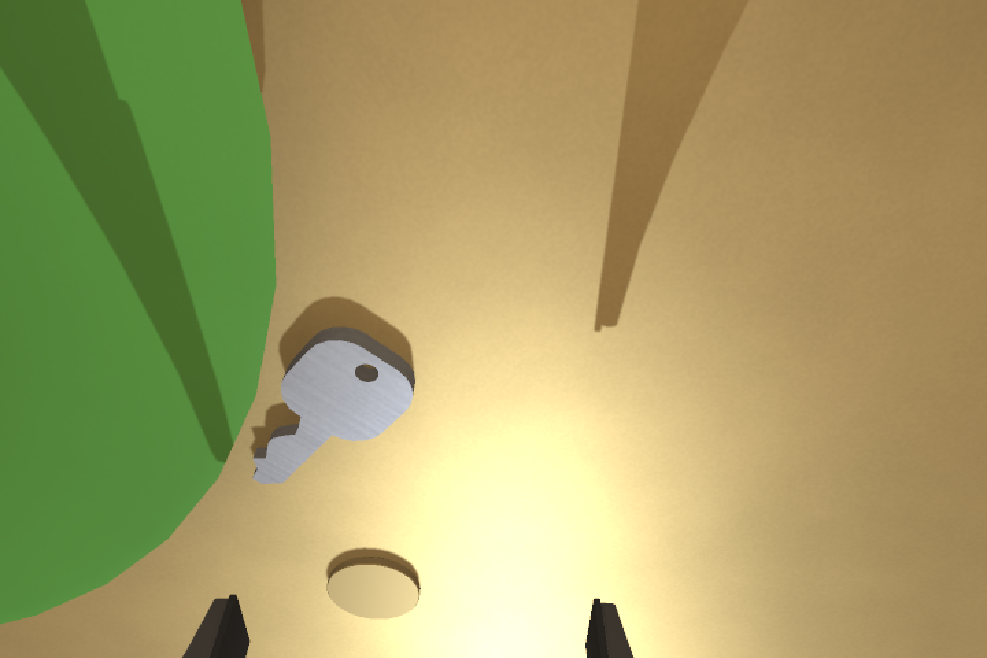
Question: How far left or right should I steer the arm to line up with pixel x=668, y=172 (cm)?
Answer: right 4cm

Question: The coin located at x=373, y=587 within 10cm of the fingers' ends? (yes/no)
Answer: yes

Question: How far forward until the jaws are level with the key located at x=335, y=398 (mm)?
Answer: roughly 26mm

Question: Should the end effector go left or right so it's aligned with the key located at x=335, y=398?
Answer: left

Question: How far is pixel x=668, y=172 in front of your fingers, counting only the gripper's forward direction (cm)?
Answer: roughly 3cm

